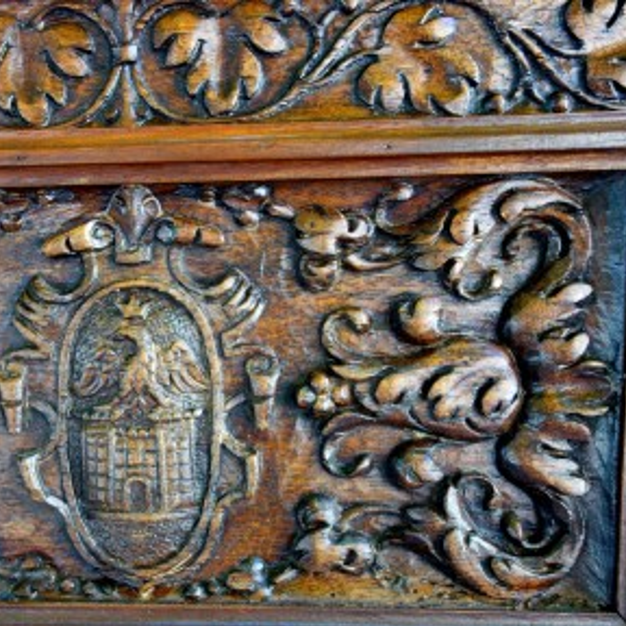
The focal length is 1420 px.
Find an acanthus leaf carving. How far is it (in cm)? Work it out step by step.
Pixel: (468, 379)
Edges: (407, 192), (507, 596)
Size in the image = sqrt((507 - 407)^2 + (596 - 192)^2) = 416 px
Physical size ≈ 25.9 cm
Distance = focal length * physical size / size in the image = 1420 * 25.9 / 416 = 88.4 cm
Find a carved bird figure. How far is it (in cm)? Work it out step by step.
Pixel: (144, 366)
Edges: (94, 359), (205, 377)
Size in the image = sqrt((205 - 94)^2 + (377 - 359)^2) = 112 px
Physical size ≈ 7.0 cm
Distance = focal length * physical size / size in the image = 1420 * 7.0 / 112 = 88.8 cm
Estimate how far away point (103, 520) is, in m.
0.910
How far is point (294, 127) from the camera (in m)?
0.866
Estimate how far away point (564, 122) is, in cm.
85.2
